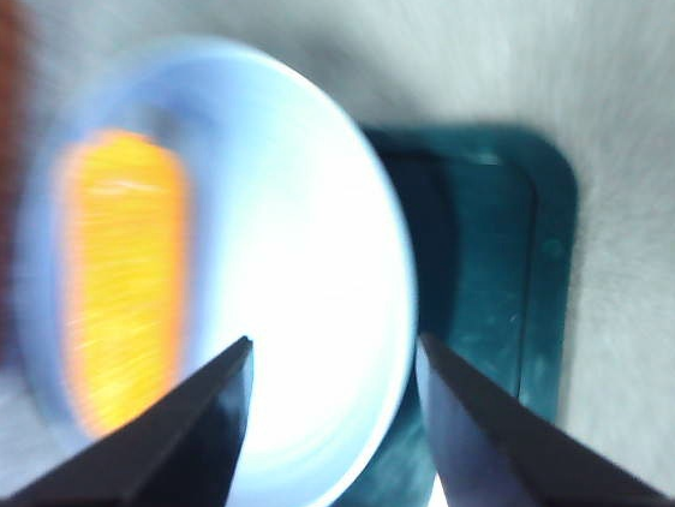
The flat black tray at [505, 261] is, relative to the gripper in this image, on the right.
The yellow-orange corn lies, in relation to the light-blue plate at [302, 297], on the left side of it in the image.
